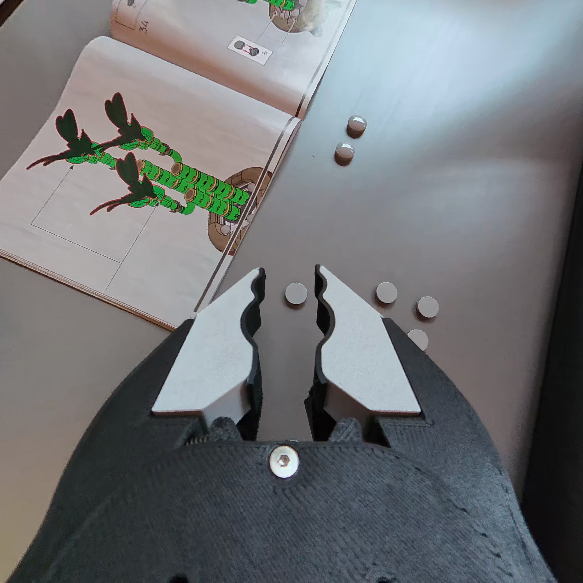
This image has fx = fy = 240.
The additional distance from the camera to the spot at pixel (579, 53), beyond the grey table at (441, 205), is 0.039 m.
Along the camera's viewing axis, the spot at pixel (306, 417) is 0.165 m out.
The spot at pixel (119, 131) lies at a distance from the black perforated mat at (562, 315) of about 0.363 m.
